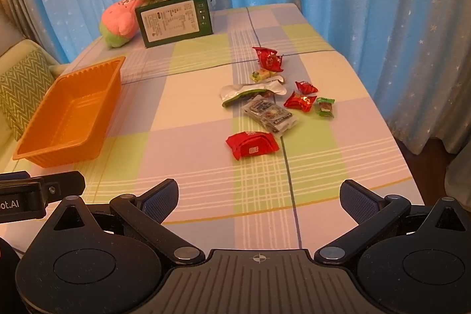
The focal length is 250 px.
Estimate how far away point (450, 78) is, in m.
0.833
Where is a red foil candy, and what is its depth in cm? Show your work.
Position in the image: (297, 101)
Edge pixels: (288, 98), (312, 104)
Size in the image = √((312 − 288)² + (104 − 98)²) = 25 px
Actual size ≈ 4.1 cm
Depth = focal length × actual size ÷ size in the image = 250 × 4.1 ÷ 25 = 41.0 cm
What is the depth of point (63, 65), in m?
1.129
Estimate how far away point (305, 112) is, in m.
0.401
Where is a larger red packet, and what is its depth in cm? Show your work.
Position in the image: (243, 144)
Edge pixels: (230, 148), (274, 138)
Size in the image = √((274 − 230)² + (148 − 138)²) = 45 px
Actual size ≈ 6.3 cm
Depth = focal length × actual size ÷ size in the image = 250 × 6.3 ÷ 45 = 35.0 cm
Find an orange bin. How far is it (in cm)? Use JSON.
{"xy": [66, 129], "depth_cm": 42.8}
